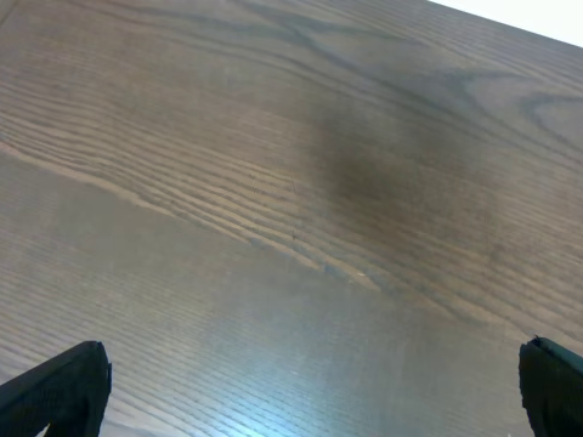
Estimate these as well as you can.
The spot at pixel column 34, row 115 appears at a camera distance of 0.461 meters.
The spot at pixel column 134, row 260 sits 0.406 meters from the camera.
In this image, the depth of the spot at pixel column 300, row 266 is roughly 0.390 meters.
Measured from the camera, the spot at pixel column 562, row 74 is 0.420 meters away.
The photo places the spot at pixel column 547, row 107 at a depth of 0.412 meters.
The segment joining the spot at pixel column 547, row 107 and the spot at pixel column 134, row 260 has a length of 0.470 meters.
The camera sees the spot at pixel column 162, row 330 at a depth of 0.386 meters.
